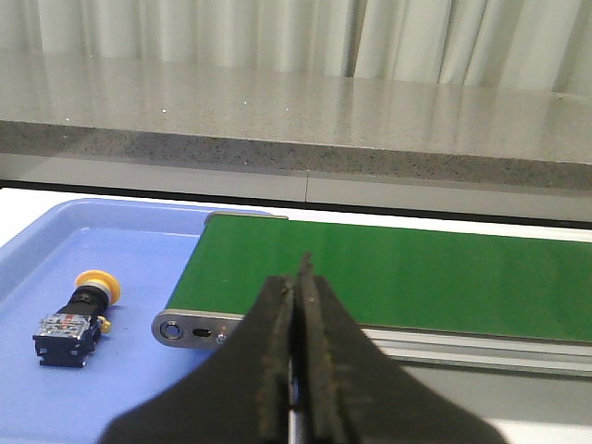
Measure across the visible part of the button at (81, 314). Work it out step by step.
Actual size ≈ 8.4 cm
Edge pixels: (47, 364), (110, 274)
Size in pixels = sqrt((110 - 47)^2 + (364 - 274)^2) = 110 px
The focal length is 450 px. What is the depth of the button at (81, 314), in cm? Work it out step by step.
Distance from the camera = focal length * actual size / size in pixels = 450 * 8.4 / 110 = 34.4 cm
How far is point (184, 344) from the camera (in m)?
0.31
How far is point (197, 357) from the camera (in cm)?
36.0
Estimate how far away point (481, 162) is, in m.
0.60
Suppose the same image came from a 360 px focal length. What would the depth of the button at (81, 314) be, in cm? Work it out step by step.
Distance from the camera = focal length * actual size / size in pixels = 360 * 8.4 / 110 = 27.5 cm
